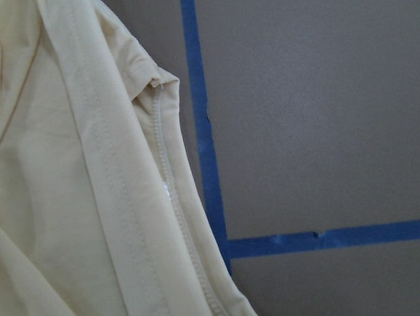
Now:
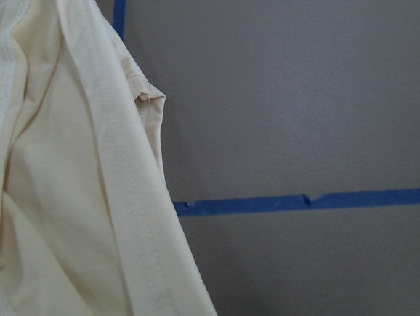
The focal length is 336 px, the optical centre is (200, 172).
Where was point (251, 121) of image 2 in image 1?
[372, 129]
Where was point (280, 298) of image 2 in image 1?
out of view
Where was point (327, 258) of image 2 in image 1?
out of view
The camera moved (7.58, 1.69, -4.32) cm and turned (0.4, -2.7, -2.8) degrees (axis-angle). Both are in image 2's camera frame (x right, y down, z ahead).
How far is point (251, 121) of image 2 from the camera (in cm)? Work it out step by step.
Match in image 1: (372, 129)
Lens distortion: small
Corrected for the turn = (372, 129) rotated by (-0.4, 2.7, 2.8) degrees = (394, 139)
Shift in x = 394 - 251 = 143 px
Pixels from centre = 394 - 200 = 194 px
Depth = (focal length * move right - pixels from centre * move ahead) / shift = (336 * 7.58 - 194 * (-4.32)) / 143 = (2546.88 - (-838.08)) / 143 = 3384.96 / 143 = 23.7 cm
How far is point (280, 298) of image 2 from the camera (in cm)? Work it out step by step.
Match in image 1: out of view, so can't triangulate
Depth: about 19.3 cm
